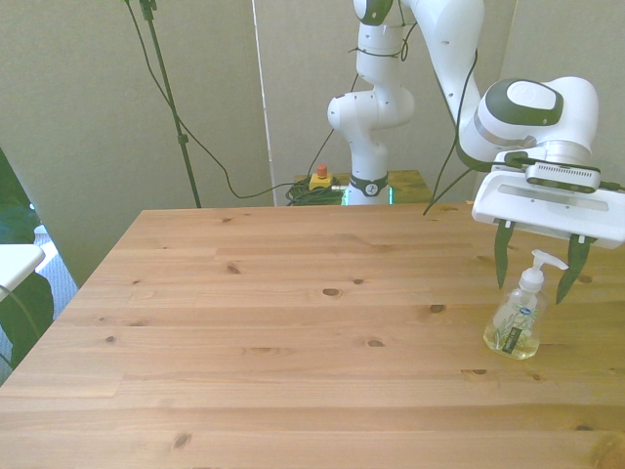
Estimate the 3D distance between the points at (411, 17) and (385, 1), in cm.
8.5
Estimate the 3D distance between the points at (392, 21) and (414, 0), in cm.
11.7
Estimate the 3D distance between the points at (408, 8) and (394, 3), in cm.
3.5
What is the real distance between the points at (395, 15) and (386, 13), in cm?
2.6
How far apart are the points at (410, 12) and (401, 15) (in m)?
0.018
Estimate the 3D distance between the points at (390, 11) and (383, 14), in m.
0.016
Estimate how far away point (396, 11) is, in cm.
78.0
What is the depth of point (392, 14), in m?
0.785
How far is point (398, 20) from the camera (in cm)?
80.8
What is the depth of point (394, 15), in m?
0.788
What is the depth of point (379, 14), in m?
0.776
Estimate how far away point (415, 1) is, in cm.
69.3
